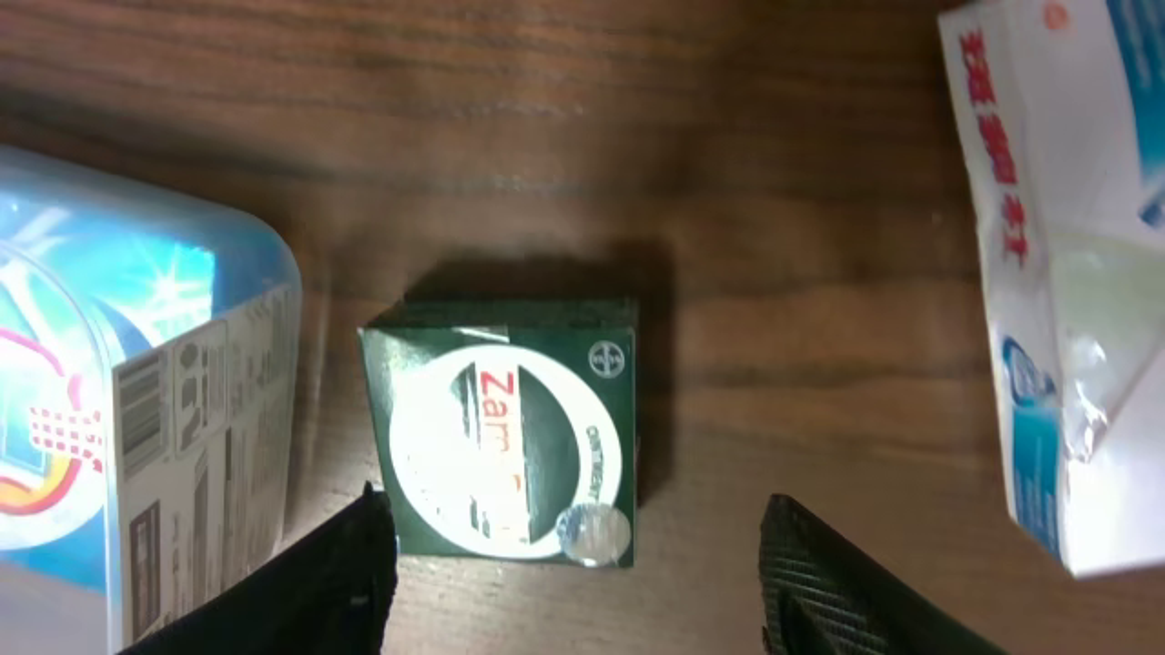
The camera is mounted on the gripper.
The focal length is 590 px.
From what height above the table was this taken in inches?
Approx. 5.7 in.

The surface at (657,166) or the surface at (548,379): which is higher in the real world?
The surface at (548,379).

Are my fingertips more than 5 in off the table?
No.

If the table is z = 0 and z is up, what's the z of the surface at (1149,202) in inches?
Approx. 1.2 in.

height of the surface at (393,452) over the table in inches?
Approx. 1.0 in.

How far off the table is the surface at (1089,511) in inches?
Approx. 1.2 in.

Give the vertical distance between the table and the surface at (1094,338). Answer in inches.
Approx. 1.2 in.

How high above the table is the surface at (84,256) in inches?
Approx. 1.3 in.

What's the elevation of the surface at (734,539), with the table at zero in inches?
Approx. 0.0 in.

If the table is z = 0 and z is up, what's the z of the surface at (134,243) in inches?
Approx. 1.3 in.

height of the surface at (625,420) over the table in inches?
Approx. 1.0 in.

